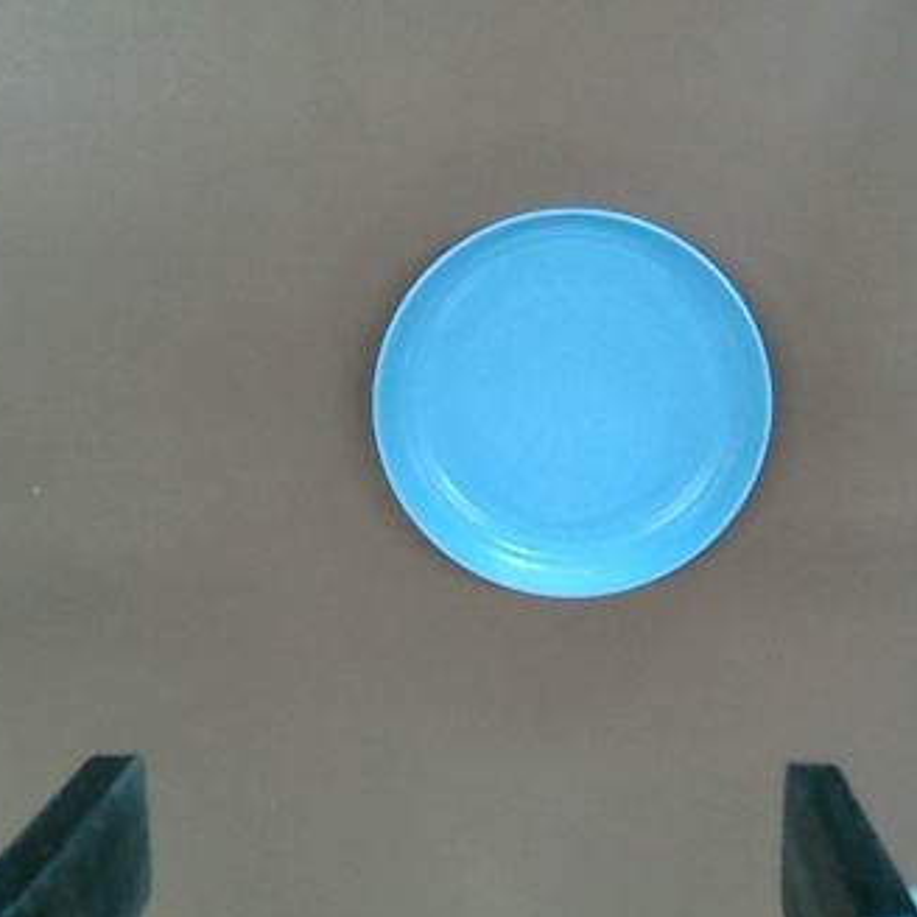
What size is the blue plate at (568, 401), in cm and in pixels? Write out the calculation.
True size ~ 19.9 cm
Opposite edges: (373, 402), (773, 402)
Size in pixels = 773 - 373 = 400 px
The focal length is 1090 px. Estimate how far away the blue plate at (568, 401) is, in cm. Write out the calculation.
Depth = focal length * true size / size in pixels = 1090 * 19.9 / 400 = 54.2 cm
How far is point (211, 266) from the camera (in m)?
0.549
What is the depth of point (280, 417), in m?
0.564
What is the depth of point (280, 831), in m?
0.612
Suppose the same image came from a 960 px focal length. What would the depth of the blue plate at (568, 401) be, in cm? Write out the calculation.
Depth = focal length * true size / size in pixels = 960 * 19.9 / 400 = 47.8 cm
